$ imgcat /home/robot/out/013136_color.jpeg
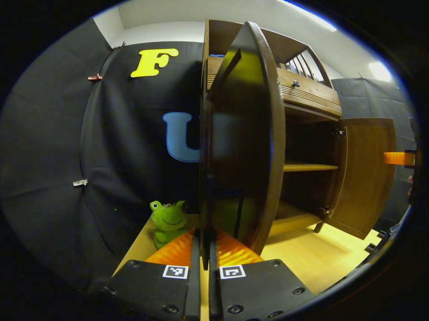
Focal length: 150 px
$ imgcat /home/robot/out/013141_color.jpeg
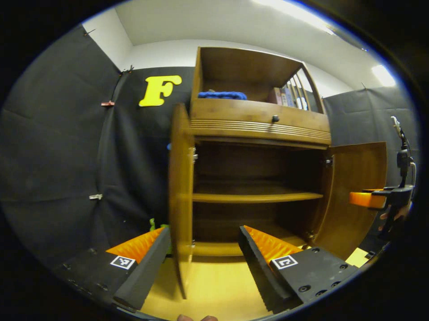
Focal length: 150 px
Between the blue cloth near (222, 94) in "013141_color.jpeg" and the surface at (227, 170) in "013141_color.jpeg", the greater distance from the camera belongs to the surface at (227, 170) in "013141_color.jpeg".
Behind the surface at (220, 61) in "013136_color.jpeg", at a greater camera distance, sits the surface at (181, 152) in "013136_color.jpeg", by 435 mm.
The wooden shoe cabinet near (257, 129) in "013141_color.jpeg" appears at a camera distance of 442 mm.
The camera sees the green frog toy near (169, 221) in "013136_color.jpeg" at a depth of 435 mm.
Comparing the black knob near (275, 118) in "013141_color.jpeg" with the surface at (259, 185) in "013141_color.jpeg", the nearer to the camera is the black knob near (275, 118) in "013141_color.jpeg".
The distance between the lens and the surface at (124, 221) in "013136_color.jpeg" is 725 mm.
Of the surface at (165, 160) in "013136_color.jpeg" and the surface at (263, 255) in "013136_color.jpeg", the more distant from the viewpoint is the surface at (165, 160) in "013136_color.jpeg".
